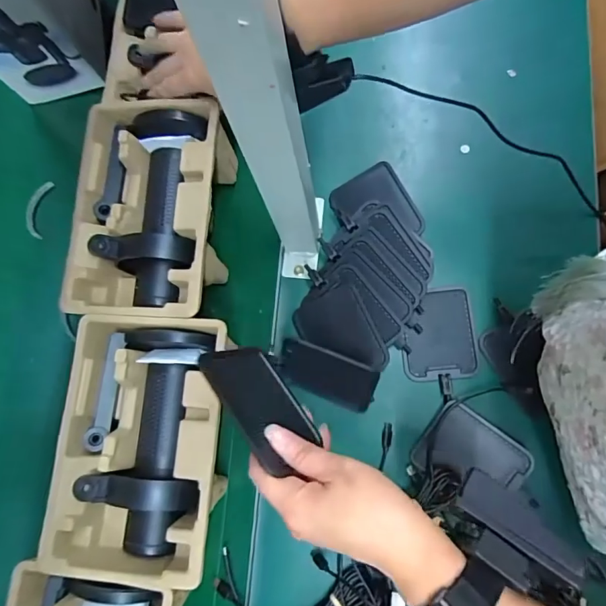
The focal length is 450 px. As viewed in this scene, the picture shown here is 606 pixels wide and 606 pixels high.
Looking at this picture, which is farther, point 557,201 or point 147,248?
point 557,201

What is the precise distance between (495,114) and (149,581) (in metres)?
0.622

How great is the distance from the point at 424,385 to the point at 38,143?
0.679 m

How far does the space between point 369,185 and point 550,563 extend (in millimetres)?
396

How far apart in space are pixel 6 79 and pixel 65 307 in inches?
13.87

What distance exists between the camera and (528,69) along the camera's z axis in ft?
1.765

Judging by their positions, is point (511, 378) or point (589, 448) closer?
point (589, 448)

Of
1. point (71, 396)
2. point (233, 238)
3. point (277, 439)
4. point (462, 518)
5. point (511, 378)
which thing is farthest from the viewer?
point (233, 238)

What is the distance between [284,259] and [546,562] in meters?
0.379

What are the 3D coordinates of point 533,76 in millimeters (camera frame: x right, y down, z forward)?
(273, -268, 538)

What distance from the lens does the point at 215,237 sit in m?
0.552

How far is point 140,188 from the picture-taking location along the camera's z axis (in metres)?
0.490

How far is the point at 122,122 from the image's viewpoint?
0.482 metres

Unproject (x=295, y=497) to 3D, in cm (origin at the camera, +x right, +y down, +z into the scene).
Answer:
(-0.5, 11.6, 27.2)

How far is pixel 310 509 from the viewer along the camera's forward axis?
10.59 inches

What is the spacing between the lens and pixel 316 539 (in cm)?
27.6

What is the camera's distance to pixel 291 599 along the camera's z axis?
465 mm

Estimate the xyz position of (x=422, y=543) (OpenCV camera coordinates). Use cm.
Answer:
(6.6, 13.4, 25.3)

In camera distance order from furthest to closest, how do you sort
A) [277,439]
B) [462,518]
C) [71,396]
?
[71,396] > [277,439] > [462,518]

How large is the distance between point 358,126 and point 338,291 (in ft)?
0.712

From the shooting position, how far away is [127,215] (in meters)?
0.471

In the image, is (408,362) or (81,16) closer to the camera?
(408,362)

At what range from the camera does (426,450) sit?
45.5 centimetres
